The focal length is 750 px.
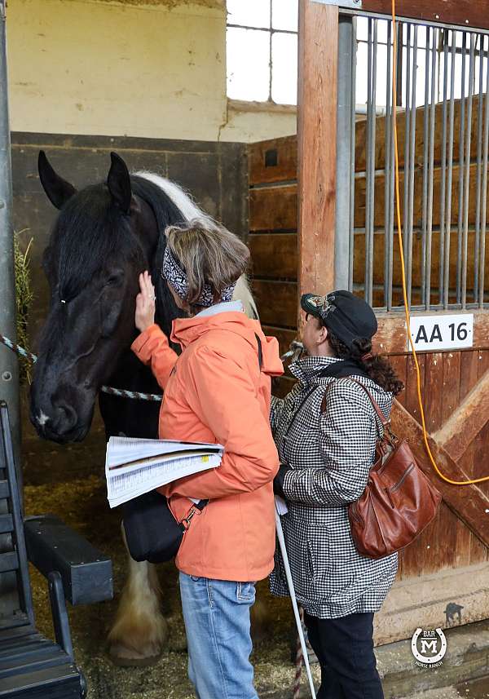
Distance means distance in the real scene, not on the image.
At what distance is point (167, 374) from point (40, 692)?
2.54 ft

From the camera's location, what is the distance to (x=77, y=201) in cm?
210

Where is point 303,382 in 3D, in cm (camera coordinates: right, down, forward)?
(15, 9, 195)

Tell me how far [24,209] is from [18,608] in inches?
107

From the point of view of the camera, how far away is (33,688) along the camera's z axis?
1.46 metres

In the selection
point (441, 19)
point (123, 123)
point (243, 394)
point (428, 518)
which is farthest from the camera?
point (123, 123)

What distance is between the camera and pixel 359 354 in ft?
6.17

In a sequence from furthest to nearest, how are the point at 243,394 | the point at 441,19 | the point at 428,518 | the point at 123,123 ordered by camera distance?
the point at 123,123, the point at 441,19, the point at 428,518, the point at 243,394

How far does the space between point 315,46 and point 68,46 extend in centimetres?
266

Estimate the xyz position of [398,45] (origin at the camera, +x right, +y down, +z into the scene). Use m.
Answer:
(0.56, -1.10, 2.71)

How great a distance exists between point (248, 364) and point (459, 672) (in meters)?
1.70

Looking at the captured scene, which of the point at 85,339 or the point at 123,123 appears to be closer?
the point at 85,339

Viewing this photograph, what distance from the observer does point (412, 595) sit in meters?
2.63

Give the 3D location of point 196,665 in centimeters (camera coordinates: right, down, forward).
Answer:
(-10, 68, 161)

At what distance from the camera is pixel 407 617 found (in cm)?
261

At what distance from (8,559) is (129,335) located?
26.1 inches

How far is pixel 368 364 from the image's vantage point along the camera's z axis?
6.23 feet

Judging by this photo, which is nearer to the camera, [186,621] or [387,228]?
[186,621]

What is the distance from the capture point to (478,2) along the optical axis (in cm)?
242

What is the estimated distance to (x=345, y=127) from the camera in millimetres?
2307

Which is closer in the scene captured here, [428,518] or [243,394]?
[243,394]

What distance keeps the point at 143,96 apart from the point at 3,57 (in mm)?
2849

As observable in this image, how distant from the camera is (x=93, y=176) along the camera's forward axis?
14.2 ft
